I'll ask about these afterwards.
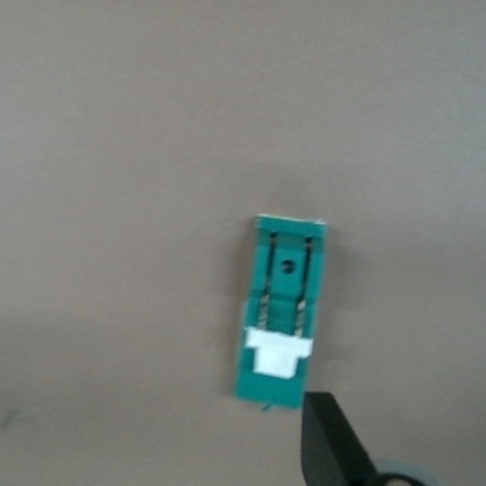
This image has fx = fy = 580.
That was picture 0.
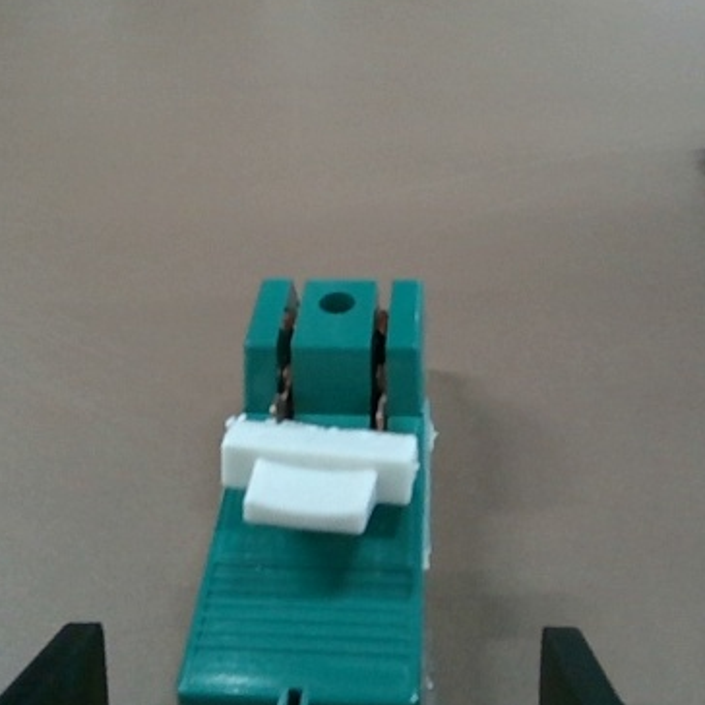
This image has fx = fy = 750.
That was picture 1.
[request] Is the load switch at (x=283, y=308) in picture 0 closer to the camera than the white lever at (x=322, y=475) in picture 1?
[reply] nope
